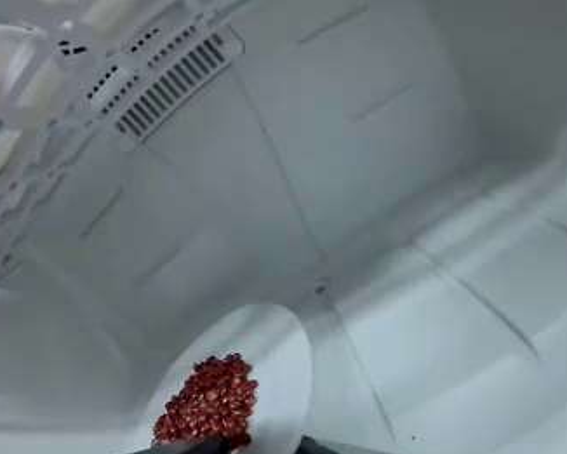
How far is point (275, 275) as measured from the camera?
0.20 m

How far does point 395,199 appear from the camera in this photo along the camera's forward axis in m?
0.20

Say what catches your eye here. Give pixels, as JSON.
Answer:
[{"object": "white plate", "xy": [268, 353]}]

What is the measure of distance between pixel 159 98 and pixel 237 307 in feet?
0.53

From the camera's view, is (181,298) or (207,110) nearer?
(207,110)

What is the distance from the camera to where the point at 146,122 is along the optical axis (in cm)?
16.3

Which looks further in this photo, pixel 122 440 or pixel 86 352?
pixel 86 352

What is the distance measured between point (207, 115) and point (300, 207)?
8.7cm

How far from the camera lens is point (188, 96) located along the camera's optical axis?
0.534 ft

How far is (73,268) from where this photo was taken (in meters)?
0.18

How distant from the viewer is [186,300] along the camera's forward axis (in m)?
0.20

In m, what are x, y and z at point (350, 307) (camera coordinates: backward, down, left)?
(-0.146, 0.045, -0.040)

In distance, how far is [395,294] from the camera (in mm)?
135

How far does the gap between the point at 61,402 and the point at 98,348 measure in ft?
0.20

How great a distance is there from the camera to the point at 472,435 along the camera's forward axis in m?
0.06

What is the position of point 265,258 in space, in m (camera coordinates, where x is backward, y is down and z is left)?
(-0.202, 0.024, 0.014)

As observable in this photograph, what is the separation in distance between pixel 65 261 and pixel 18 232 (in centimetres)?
4.8

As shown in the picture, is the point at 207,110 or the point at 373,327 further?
the point at 207,110
